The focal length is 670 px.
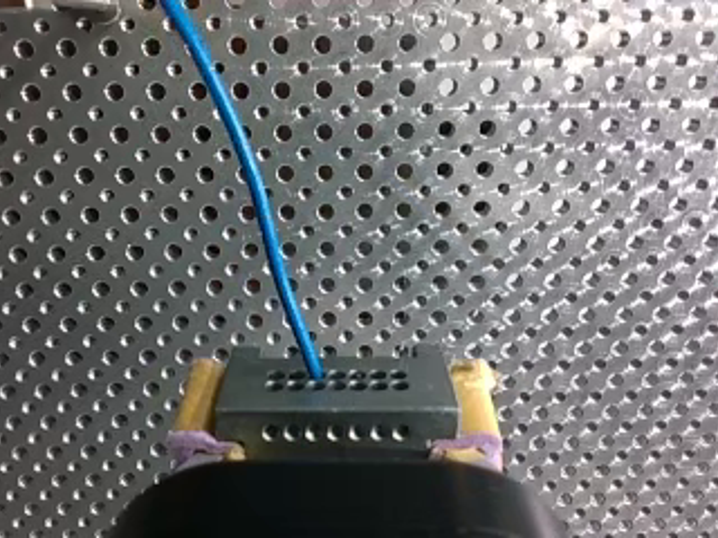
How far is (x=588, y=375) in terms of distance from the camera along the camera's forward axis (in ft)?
1.259

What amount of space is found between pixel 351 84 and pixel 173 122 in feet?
0.289

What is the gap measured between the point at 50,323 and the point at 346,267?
0.163 meters

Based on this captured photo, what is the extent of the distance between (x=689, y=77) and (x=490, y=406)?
10.90 inches

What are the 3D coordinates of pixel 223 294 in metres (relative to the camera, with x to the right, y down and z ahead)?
(-0.073, 0.014, 0.358)

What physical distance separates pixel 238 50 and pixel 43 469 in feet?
0.866

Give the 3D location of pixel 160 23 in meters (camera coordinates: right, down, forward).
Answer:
(-0.092, -0.114, 0.315)

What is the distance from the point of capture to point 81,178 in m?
0.338

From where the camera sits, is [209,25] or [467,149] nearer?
[209,25]

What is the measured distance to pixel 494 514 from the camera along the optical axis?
75 mm

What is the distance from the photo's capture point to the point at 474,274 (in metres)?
0.361

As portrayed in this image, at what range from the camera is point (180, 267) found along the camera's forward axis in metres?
0.352

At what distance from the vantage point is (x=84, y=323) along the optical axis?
35.9cm

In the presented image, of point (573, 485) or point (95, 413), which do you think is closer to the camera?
point (95, 413)

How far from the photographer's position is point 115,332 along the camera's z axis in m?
0.361

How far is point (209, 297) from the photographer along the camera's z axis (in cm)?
35.8
